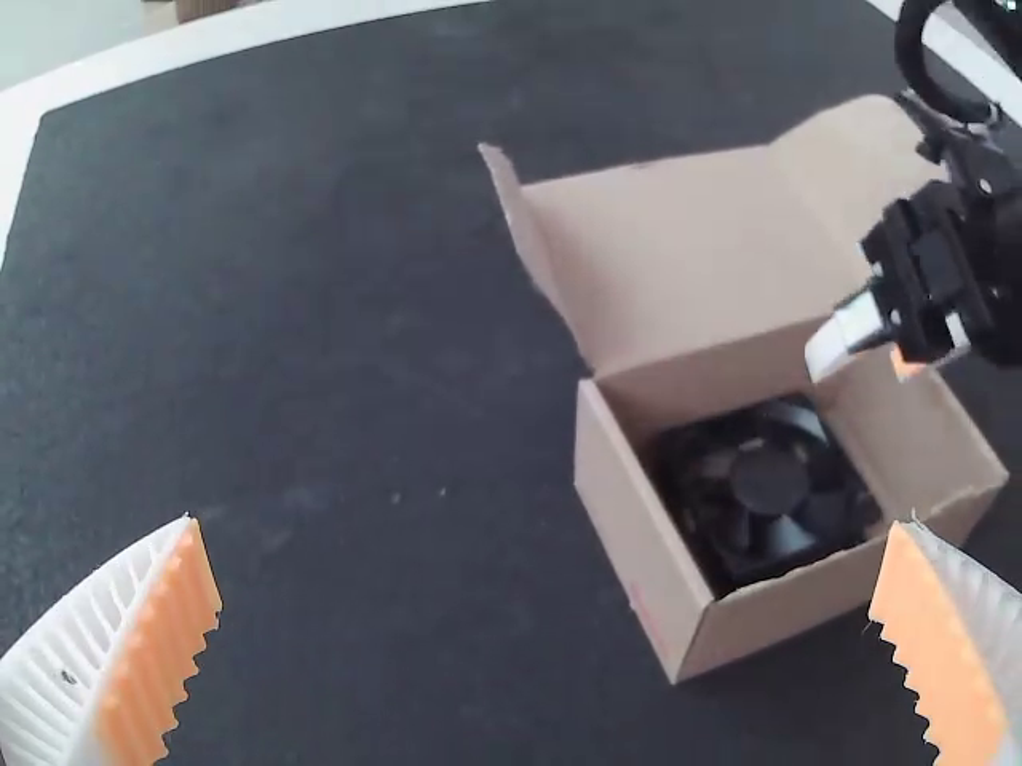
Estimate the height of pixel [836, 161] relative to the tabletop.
0.134 meters.

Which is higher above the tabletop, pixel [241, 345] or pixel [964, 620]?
Pixel [964, 620].

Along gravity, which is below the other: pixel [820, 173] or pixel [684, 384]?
Pixel [684, 384].

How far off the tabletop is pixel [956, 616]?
0.295 meters.

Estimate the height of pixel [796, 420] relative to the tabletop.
0.034 meters.

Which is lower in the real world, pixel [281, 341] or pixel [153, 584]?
Pixel [281, 341].

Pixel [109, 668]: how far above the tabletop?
0.297 meters.

